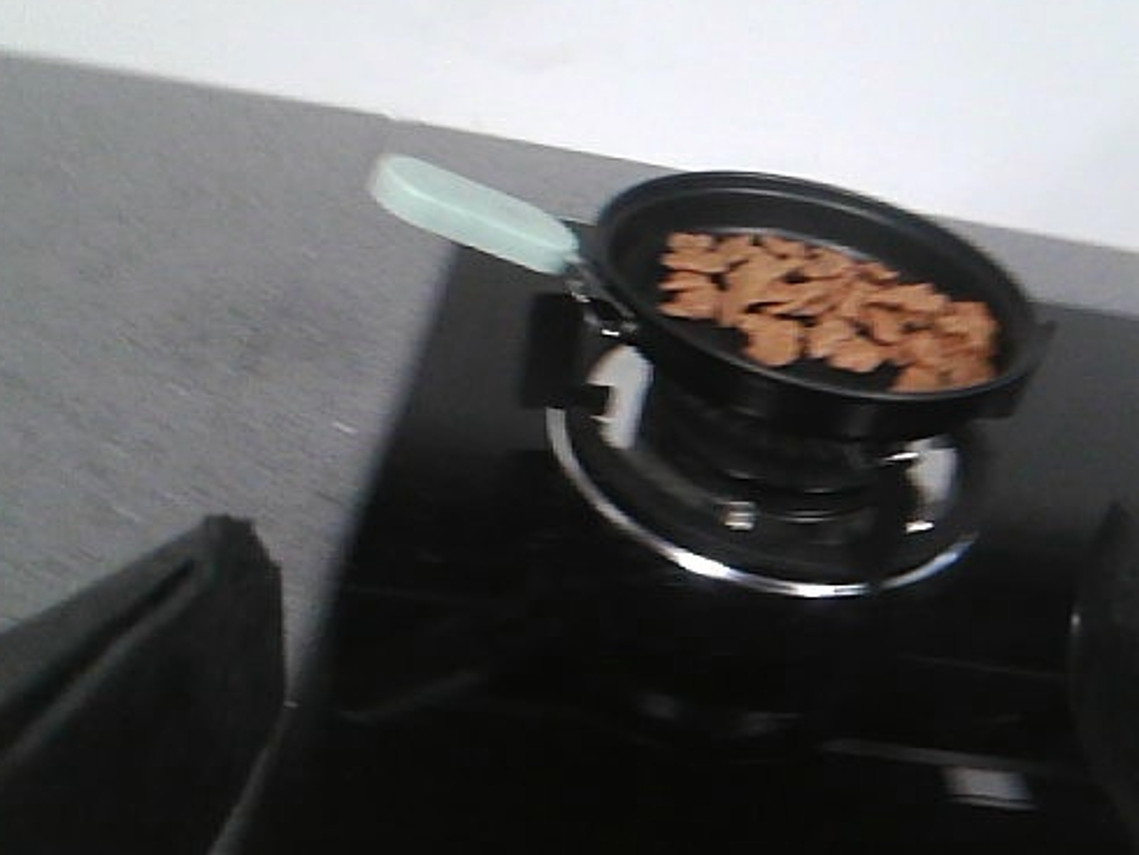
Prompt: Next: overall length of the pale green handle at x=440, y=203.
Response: About 0.065 metres.

